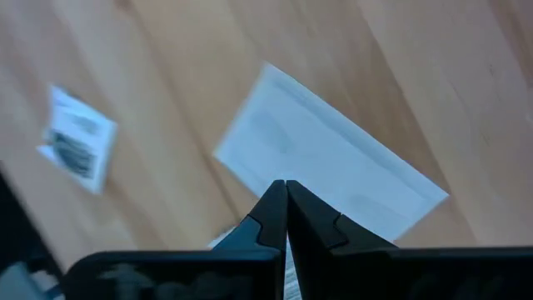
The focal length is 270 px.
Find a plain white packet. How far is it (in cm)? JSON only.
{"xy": [329, 165], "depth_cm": 11.7}
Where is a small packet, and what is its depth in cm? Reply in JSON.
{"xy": [77, 138], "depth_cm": 17.3}
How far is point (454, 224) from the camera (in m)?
0.105
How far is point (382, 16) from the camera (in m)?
0.097
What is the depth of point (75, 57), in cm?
15.9
